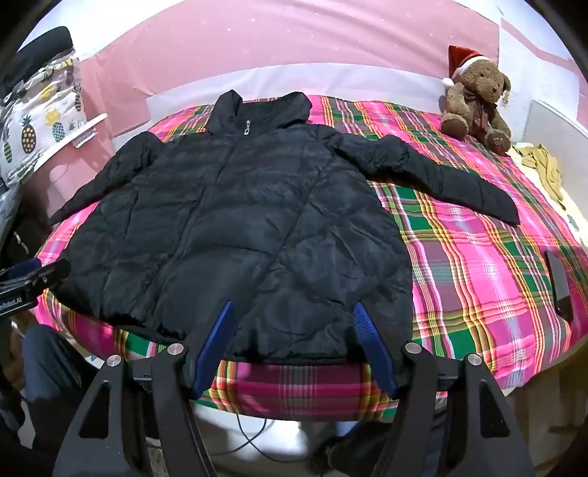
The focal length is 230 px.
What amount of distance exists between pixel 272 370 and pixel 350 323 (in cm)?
8.0

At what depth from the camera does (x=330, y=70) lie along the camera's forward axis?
70.3 cm

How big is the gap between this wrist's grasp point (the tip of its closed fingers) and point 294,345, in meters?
0.05

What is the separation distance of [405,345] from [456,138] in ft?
2.85

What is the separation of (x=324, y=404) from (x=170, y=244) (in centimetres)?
23.7

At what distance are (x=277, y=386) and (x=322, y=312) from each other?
3.07 inches

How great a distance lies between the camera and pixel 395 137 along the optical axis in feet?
1.33

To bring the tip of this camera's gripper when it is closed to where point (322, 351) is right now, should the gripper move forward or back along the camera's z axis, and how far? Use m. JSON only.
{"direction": "forward", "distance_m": 0.029}

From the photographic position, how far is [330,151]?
405 millimetres

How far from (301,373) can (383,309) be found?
0.291ft

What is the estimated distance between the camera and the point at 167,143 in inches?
17.61

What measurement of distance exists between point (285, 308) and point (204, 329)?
10.3 centimetres

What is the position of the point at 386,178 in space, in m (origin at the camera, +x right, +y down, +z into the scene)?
(0.175, -0.127, 0.382)

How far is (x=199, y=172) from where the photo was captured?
365mm

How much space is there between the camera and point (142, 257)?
0.23 m

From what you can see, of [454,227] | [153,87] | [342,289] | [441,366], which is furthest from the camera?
[153,87]

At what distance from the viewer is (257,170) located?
13.99 inches

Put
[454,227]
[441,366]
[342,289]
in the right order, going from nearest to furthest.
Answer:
[441,366], [342,289], [454,227]

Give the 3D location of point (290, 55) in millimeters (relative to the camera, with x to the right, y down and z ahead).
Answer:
(-9, -769, 665)

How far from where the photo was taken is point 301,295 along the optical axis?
19.1 cm

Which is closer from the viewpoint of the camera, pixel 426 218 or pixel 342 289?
pixel 342 289

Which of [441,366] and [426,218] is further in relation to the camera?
[426,218]

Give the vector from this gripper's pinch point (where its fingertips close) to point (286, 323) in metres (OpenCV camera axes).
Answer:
(-0.006, 0.025, 0.046)

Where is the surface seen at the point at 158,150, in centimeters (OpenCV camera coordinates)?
(-31.1, -22.4, 42.7)

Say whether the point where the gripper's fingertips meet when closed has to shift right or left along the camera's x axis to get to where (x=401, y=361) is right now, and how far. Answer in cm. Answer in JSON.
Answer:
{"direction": "right", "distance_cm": 3.8}

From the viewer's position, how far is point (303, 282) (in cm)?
20.2
